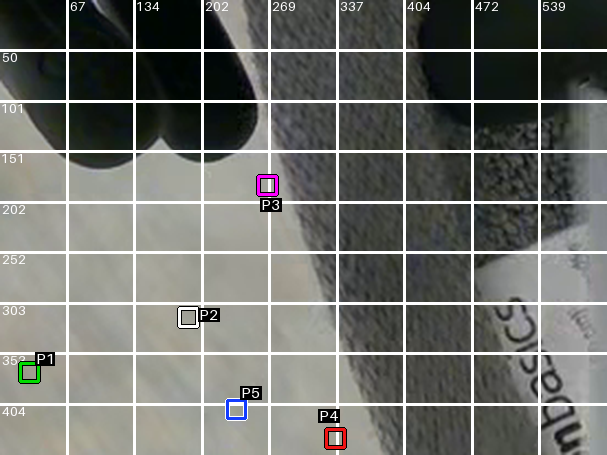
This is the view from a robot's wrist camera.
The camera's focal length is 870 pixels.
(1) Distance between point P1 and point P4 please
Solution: About 8.7 inches
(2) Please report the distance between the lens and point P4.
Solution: About 25.4 inches
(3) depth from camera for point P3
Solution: About 24.9 inches
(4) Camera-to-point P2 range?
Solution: About 24.5 inches
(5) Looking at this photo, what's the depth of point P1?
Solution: About 23.8 inches
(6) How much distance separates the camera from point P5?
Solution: About 24.8 inches
